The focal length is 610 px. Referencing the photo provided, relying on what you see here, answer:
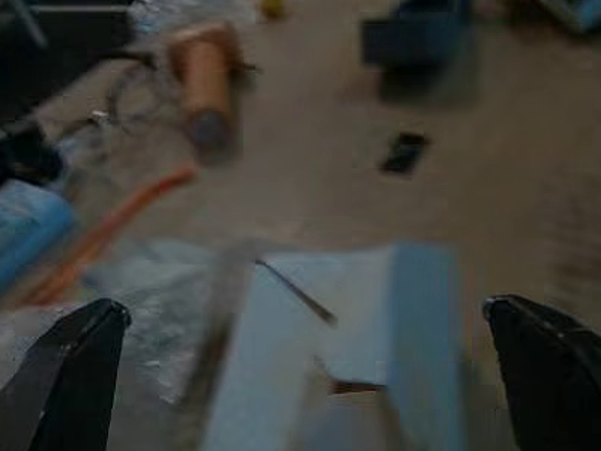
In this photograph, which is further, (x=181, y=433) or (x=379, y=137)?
(x=379, y=137)

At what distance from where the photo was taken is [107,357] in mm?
94

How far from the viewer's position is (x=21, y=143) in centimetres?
43.9

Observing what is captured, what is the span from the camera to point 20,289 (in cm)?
36.4

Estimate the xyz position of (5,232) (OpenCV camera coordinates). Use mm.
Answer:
(-183, 4, 371)

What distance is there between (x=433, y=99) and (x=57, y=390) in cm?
34.7

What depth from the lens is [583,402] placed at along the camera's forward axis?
3.16 inches

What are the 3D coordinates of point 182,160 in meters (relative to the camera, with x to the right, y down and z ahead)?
(-0.080, -0.044, 0.413)

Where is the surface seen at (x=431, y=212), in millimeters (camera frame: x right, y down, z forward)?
(65, -6, 309)

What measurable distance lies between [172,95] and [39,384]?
431 millimetres

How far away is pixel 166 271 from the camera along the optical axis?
27.2cm

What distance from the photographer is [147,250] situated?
11.15 inches

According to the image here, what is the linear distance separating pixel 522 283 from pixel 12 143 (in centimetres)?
36.1

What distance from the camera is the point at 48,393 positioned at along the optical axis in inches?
2.96

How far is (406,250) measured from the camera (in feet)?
0.730

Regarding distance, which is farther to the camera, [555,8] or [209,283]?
[555,8]

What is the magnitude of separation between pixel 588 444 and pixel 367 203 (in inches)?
9.89

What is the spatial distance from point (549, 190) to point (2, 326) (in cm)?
26.4

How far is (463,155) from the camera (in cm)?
33.7

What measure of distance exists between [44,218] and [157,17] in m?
0.265

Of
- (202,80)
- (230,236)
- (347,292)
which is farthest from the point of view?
(202,80)

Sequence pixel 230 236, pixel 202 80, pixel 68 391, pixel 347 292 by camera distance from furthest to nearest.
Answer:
pixel 202 80
pixel 230 236
pixel 347 292
pixel 68 391
